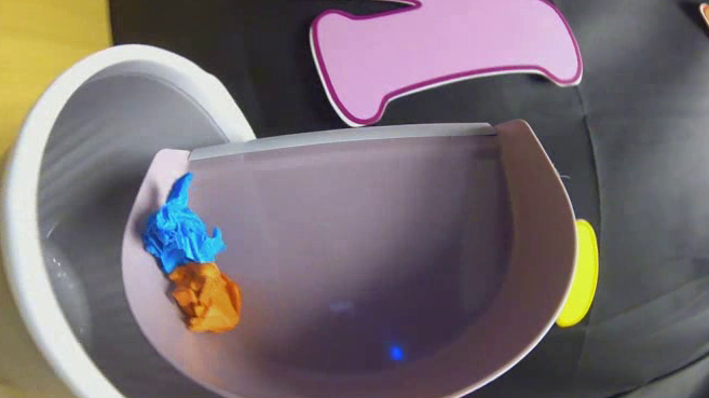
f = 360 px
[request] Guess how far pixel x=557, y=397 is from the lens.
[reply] 16.6 inches
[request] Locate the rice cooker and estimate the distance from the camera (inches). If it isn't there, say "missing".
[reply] missing
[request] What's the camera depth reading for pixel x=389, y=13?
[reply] 12.9 inches
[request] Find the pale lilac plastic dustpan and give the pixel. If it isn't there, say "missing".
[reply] x=369, y=274
